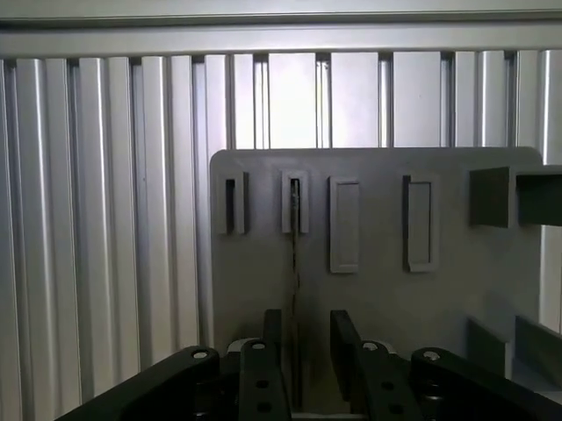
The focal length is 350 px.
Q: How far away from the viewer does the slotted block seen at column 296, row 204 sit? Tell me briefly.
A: Somewhere near 7.7 in.
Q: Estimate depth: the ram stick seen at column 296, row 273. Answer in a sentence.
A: That's 8.4 in.
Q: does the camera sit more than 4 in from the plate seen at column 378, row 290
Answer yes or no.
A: Yes
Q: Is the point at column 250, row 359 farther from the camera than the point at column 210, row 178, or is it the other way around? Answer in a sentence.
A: The point at column 210, row 178 is deeper.
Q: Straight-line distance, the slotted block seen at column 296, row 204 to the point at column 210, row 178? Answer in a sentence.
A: I get 2.3 in.
